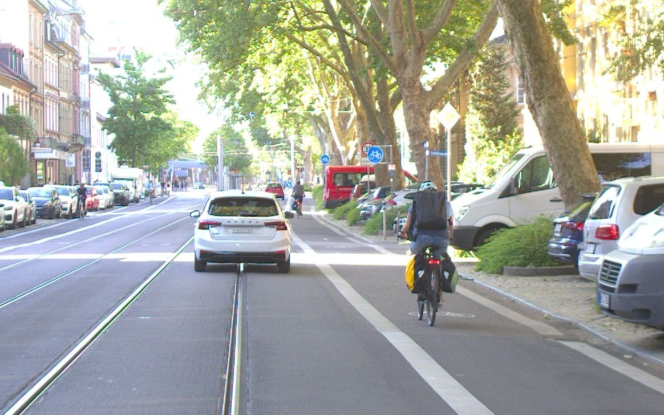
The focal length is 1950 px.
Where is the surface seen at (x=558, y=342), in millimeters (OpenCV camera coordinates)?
(2295, 1371, 19953)

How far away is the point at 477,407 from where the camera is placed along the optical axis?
13756 mm

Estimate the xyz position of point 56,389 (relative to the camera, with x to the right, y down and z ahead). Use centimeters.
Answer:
(-208, 136, 1467)

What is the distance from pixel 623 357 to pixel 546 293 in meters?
9.25

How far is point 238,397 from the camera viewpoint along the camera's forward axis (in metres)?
14.2

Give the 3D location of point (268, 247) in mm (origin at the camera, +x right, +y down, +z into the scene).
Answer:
(-1095, 688, 33592)

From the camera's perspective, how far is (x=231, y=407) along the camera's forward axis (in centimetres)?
1343

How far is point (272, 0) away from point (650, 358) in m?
53.4

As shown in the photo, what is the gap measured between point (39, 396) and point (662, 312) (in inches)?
269

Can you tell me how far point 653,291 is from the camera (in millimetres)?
18711

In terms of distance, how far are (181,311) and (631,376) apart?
25.7 feet

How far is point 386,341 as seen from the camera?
1939 cm

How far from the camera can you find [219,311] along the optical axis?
76.3ft

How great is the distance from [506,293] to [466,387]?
14.1 m

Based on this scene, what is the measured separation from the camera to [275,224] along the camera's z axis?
33.5 metres

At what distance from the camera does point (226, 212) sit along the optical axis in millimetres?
33783

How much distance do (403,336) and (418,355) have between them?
7.09 ft

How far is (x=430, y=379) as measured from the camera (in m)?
15.5
